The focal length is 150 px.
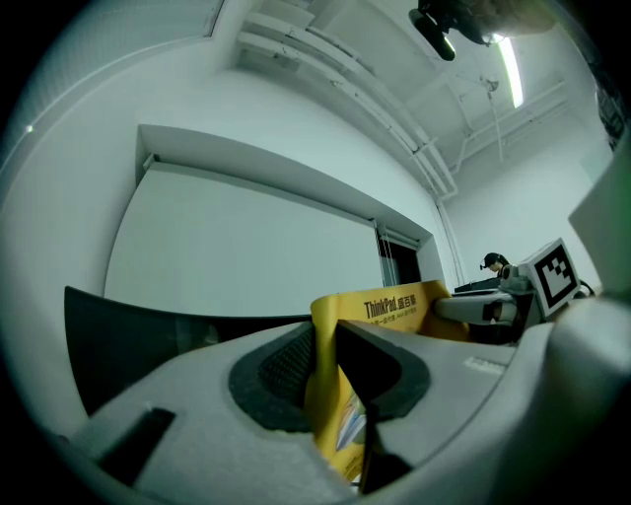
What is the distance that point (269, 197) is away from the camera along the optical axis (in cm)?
62.0

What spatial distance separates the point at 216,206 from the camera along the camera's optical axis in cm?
48.2

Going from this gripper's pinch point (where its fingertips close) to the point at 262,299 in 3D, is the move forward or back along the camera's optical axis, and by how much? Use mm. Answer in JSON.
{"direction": "forward", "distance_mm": 375}

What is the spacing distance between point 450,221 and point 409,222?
1648 millimetres

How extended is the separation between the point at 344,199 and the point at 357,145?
60.4 cm

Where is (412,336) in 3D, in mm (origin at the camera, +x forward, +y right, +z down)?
(74, 56, 52)

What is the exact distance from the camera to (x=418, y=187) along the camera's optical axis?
170.8 cm

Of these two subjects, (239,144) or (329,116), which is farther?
(329,116)

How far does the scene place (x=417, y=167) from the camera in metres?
1.632

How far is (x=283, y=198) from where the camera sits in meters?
0.659

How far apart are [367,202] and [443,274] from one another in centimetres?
111.5

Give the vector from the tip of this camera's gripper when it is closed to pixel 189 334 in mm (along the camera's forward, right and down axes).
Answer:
(13, -154, 41)

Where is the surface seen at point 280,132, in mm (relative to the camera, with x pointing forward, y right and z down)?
(579, -184, -554)

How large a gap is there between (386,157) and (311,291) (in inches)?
62.81

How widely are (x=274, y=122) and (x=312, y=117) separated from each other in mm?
386

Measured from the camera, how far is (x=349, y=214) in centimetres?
88.9

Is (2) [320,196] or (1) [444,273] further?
(1) [444,273]

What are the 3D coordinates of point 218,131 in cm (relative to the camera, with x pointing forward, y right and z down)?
(40.1, -37.7, -44.4)

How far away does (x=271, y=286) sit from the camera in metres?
0.515

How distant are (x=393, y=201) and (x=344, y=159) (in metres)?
0.465

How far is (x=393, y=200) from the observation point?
3.231 ft

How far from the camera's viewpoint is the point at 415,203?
1.316 m

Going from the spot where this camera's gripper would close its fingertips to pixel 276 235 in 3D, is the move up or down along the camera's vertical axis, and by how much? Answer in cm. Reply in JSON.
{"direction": "up", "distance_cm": 11.7}

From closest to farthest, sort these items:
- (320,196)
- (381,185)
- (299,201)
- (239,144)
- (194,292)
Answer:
(194,292), (239,144), (299,201), (320,196), (381,185)

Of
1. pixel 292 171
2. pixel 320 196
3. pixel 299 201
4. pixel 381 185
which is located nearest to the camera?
pixel 292 171

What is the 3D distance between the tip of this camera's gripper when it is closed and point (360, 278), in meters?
0.702

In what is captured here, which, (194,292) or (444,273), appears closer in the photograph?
(194,292)
